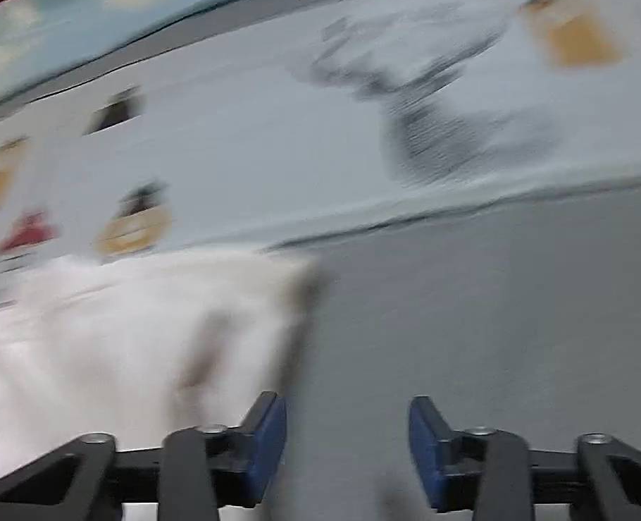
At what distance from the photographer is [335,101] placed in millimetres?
420

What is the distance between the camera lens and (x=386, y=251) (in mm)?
322

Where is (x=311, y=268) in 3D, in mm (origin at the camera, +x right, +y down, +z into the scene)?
(-6, 5, 330)

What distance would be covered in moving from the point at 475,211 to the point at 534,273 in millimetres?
58

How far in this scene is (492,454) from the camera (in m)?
0.08

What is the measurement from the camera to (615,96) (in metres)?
0.34

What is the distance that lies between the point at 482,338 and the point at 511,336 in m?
0.02

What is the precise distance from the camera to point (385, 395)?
0.884 ft

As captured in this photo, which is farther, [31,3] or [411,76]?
[31,3]

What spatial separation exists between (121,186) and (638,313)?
40.9 cm

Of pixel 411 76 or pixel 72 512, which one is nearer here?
pixel 72 512

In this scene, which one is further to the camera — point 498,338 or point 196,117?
point 196,117

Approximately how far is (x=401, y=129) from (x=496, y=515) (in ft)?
1.13

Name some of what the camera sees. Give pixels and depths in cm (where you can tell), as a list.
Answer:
- cloth (106,345)
- grey sheet (598,340): 25.0 cm

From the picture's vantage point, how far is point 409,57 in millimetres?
431

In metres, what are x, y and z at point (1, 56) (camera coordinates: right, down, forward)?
(-0.519, -0.335, 0.697)

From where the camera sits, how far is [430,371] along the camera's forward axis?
0.27 m

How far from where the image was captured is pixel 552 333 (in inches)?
10.26
